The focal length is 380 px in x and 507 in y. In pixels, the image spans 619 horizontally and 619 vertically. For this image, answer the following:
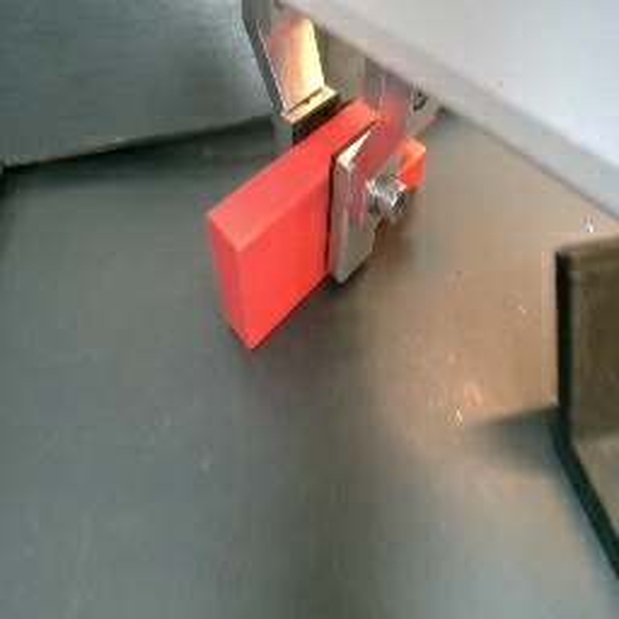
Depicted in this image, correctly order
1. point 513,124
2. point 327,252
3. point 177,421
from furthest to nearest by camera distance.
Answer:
point 327,252
point 177,421
point 513,124

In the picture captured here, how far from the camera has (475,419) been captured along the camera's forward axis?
0.385ft

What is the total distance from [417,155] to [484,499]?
10.6cm

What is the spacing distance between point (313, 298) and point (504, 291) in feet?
0.238

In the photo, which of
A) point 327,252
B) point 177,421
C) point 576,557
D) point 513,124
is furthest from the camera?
point 327,252

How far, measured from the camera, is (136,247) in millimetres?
164

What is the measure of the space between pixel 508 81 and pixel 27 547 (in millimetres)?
141

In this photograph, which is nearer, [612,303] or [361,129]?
[612,303]

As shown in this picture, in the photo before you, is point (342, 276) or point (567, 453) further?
point (342, 276)

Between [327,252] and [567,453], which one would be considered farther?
[327,252]

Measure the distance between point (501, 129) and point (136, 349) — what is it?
123 millimetres

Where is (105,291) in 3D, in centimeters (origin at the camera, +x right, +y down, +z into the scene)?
(-7.9, -0.6, 15.1)

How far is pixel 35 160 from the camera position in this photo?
0.189 metres

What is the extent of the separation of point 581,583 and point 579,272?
59mm

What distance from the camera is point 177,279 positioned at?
0.503ft

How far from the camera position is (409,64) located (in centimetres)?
7.3

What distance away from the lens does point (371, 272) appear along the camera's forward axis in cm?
15.1

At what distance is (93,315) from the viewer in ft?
0.477

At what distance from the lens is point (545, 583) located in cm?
9.4

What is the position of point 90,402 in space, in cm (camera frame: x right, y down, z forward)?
(-7.1, 2.3, 12.6)

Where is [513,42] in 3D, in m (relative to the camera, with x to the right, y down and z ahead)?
(0.035, -0.033, 0.062)

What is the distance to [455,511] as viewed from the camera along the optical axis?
0.104 meters

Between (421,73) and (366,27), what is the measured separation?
0.015m
